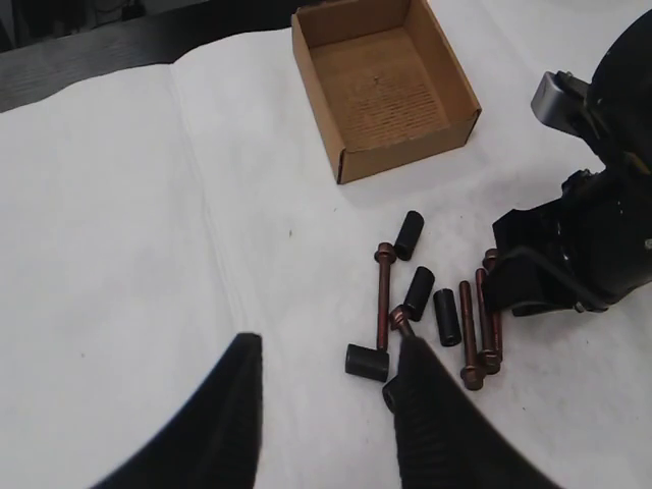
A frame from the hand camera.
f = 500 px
Which one's further back, the spot at pixel (193, 108) or the spot at pixel (149, 252)? Answer in a sentence.
Seen from the camera, of the spot at pixel (193, 108) and the spot at pixel (149, 252) the further one is the spot at pixel (193, 108).
Give me the depth of the spot at pixel (342, 293). (Unit: millimetres) Answer in a sentence.
Relative to the camera, the spot at pixel (342, 293) sits at a depth of 373mm.
Is the distance from the camera to the spot at pixel (246, 119) greater than the distance to the spot at pixel (368, 463)?
Yes
What's the depth to the spot at pixel (85, 47)? (Unit: millimetres) Use a full sentence.
The distance from the camera to the spot at pixel (85, 47) comes out to 492mm.
Given 300mm, is the spot at pixel (273, 23) nearer the camera than that?
No
